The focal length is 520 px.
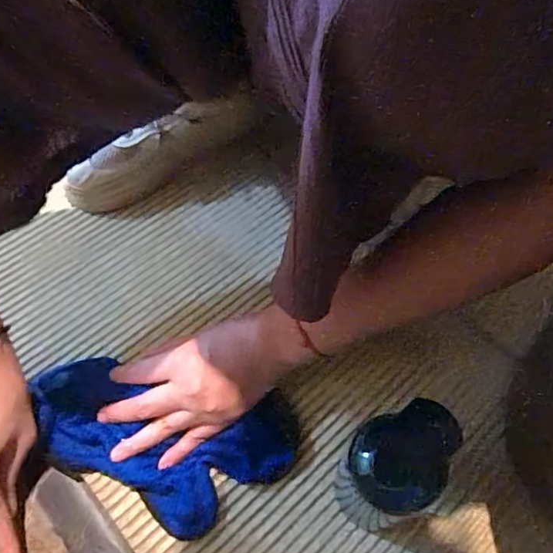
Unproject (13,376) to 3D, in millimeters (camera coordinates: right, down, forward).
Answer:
(-196, 75, 384)

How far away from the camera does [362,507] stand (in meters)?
0.402

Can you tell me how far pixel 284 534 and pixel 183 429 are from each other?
0.113m

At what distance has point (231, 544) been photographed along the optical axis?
0.394 metres

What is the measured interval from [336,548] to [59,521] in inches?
8.73

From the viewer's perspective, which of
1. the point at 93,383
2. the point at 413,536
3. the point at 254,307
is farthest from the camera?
the point at 254,307

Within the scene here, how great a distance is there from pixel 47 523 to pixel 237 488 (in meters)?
0.156

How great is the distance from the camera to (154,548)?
15.38 inches

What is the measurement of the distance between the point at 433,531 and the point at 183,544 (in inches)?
7.56

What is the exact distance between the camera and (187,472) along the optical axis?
41.3 centimetres

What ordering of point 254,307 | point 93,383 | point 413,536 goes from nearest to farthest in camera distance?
point 413,536 → point 93,383 → point 254,307

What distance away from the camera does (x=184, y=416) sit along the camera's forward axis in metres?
0.403

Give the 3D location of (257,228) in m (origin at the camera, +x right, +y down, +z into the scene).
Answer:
(-0.020, -0.051, 0.546)

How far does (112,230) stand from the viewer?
544mm

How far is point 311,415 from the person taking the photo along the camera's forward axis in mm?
443

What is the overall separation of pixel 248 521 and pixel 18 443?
18.6 cm

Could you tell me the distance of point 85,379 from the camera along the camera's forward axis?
0.455 metres

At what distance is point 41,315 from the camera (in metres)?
0.488

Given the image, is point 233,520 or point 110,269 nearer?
point 233,520

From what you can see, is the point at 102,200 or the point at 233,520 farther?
the point at 102,200

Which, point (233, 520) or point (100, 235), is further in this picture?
point (100, 235)

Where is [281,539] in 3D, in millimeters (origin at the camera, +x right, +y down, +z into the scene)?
(4, 203, 397)

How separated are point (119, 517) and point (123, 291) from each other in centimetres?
20.7
